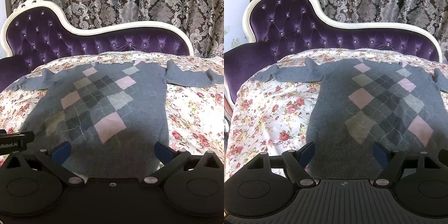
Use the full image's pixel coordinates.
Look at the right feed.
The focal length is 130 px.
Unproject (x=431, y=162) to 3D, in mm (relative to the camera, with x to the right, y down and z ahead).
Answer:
(69, 37, 68)

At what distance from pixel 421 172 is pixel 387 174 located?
0.022 m

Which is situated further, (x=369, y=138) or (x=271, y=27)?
(x=271, y=27)

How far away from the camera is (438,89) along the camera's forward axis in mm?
317

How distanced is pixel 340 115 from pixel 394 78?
0.798 ft

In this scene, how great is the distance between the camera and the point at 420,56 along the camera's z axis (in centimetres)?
59.0

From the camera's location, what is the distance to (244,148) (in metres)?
0.215

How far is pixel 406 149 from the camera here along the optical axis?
0.184 metres

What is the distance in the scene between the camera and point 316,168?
18.2 centimetres

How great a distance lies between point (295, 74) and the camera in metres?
0.422

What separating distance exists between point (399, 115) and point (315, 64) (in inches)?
13.27

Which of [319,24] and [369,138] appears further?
[319,24]

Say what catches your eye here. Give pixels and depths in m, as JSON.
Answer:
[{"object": "white floral sheet", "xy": [264, 110], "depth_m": 0.343}, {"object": "grey argyle knitted sweater", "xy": [380, 106], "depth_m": 0.271}]

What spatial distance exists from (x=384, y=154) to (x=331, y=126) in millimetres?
143

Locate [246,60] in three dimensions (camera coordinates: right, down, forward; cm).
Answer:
(-43.7, -25.2, 47.5)

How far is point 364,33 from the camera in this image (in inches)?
24.28

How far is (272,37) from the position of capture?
580 mm

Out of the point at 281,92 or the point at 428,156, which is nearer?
the point at 428,156
